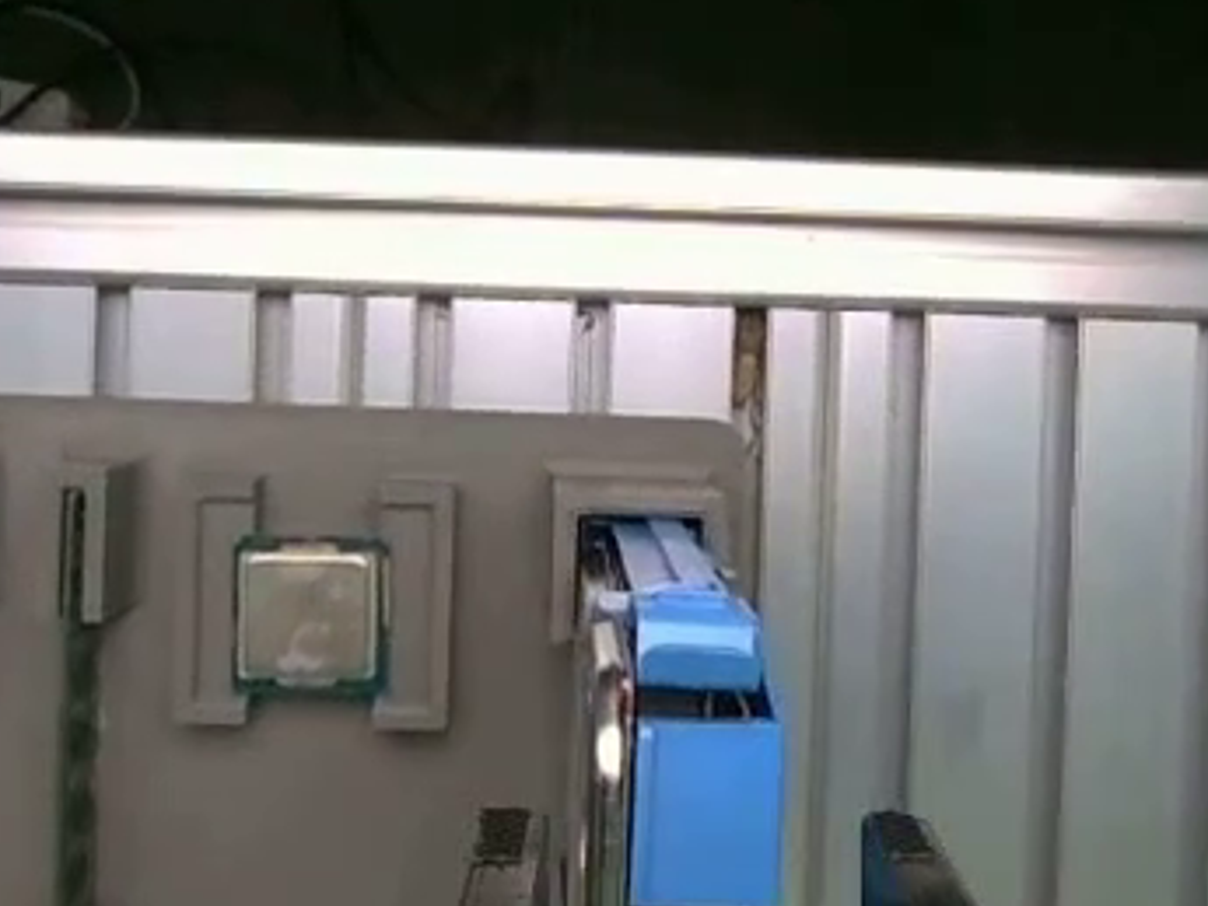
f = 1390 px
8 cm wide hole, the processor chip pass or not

Yep

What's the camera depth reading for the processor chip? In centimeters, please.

Approximately 32.4 cm.

